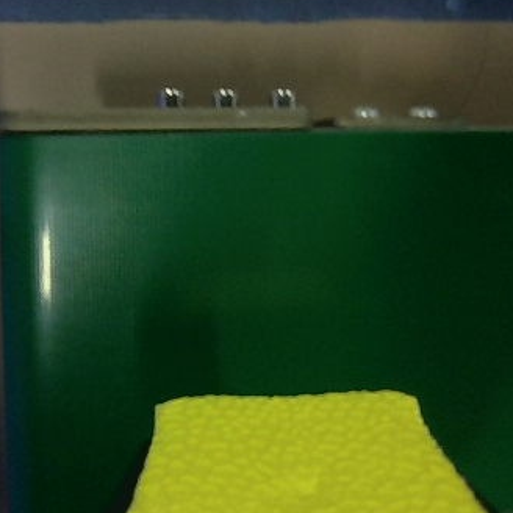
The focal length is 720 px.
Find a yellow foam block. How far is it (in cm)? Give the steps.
Position in the image: (297, 493)
Edges: (136, 491), (469, 491)
Size in pixels = 469 - 136 = 333 px
Real size ≈ 5.7 cm
Depth = focal length * real size / size in pixels = 720 * 5.7 / 333 = 12.3 cm
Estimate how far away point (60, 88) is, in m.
0.245
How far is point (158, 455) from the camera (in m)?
0.133
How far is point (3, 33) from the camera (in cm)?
24.3
